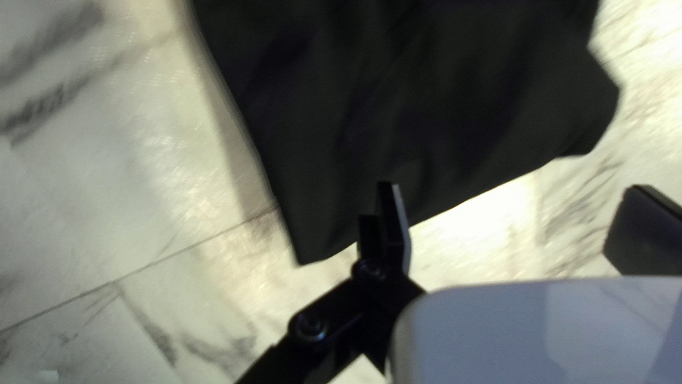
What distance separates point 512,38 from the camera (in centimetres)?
23.3

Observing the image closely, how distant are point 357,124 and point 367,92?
0.062 feet

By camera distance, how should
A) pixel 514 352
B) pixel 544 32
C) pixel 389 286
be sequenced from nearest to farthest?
pixel 514 352
pixel 389 286
pixel 544 32

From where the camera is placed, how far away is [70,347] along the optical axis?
0.794ft

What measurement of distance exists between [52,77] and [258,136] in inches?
3.98

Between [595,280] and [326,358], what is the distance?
0.207 ft

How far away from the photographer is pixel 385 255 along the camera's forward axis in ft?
0.37

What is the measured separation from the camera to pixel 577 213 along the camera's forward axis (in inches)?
13.45

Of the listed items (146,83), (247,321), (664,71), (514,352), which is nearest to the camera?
(514,352)

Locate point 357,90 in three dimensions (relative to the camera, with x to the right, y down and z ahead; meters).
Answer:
(0.008, -0.064, 0.222)

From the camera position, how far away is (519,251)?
0.34 m

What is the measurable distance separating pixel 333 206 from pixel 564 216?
226mm

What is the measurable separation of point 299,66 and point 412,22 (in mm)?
70

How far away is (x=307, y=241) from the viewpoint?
0.23m

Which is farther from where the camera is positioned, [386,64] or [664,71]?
[664,71]

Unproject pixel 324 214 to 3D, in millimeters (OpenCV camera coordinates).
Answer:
(-11, 7, 229)

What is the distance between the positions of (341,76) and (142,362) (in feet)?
0.74

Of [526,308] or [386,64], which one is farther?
[386,64]

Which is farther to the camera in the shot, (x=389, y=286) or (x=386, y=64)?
(x=386, y=64)

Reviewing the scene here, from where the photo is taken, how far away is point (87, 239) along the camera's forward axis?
0.22m

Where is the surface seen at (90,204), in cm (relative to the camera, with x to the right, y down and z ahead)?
(-14.0, 0.1, 21.6)

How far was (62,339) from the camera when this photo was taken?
0.784 ft

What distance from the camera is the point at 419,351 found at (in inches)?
2.78
